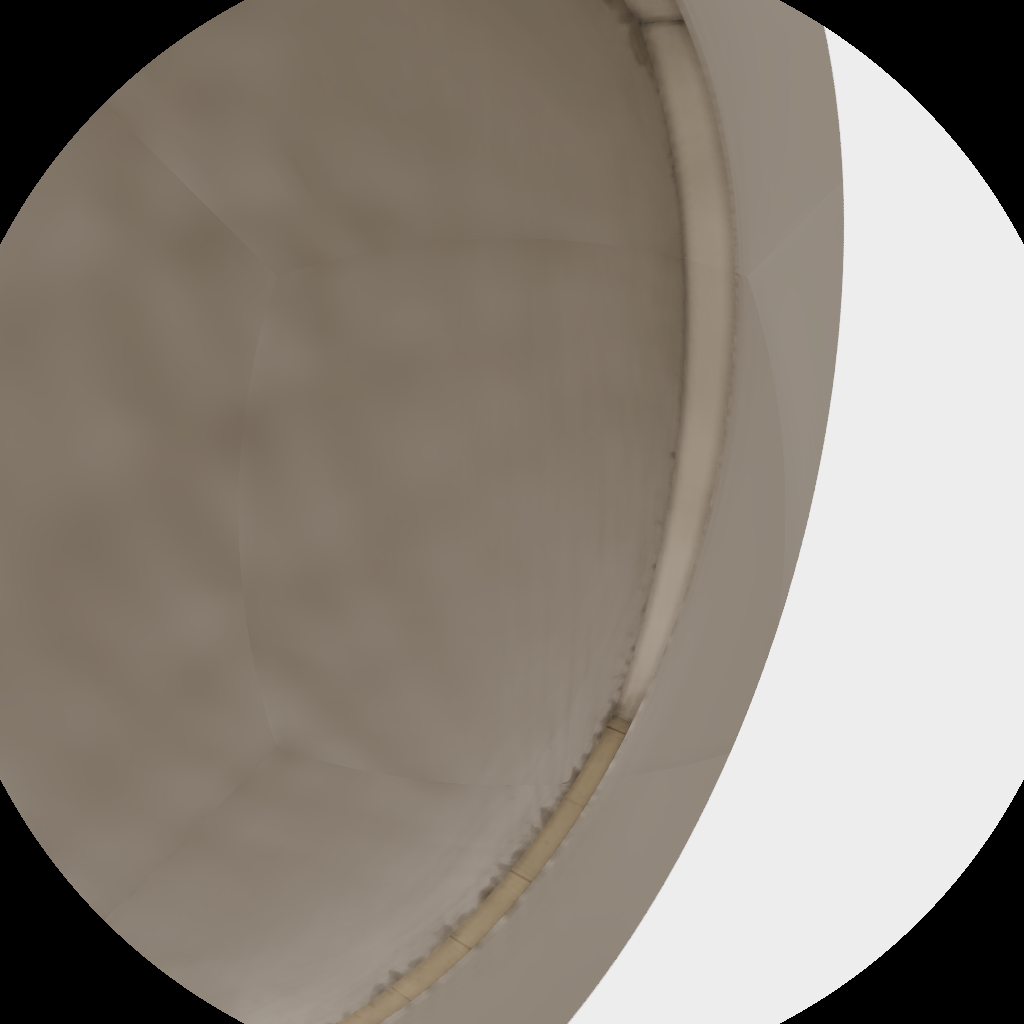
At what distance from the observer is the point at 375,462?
162 millimetres

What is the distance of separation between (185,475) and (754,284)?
0.608 ft

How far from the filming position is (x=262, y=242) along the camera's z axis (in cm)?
8.0

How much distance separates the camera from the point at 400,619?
0.202 m

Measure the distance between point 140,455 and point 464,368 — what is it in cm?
17.3

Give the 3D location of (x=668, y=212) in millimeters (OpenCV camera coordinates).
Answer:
(356, -682, 527)

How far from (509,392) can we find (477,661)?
0.230 m

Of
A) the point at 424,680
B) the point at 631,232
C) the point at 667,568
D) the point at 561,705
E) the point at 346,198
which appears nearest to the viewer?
the point at 346,198

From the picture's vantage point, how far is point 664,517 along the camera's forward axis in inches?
45.45

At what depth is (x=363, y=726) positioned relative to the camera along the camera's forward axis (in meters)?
0.189

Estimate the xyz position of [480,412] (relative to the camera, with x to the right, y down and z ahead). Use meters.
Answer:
(-0.020, -0.064, 0.218)

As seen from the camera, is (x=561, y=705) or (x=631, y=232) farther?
(x=561, y=705)

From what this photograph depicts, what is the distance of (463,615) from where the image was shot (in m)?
0.259

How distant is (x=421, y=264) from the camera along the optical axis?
145mm

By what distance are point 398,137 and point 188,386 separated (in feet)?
0.522

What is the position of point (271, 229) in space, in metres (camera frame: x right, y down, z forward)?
(-0.093, -0.110, 0.080)

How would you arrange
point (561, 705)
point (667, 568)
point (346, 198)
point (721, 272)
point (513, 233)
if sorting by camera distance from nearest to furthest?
point (346, 198)
point (513, 233)
point (561, 705)
point (721, 272)
point (667, 568)

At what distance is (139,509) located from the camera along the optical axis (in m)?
0.072

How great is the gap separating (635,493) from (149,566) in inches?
26.93

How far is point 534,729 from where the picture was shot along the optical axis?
522 mm

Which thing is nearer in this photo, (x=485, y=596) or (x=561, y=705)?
(x=485, y=596)

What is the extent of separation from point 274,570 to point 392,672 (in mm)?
115

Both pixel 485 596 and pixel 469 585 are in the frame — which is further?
pixel 485 596
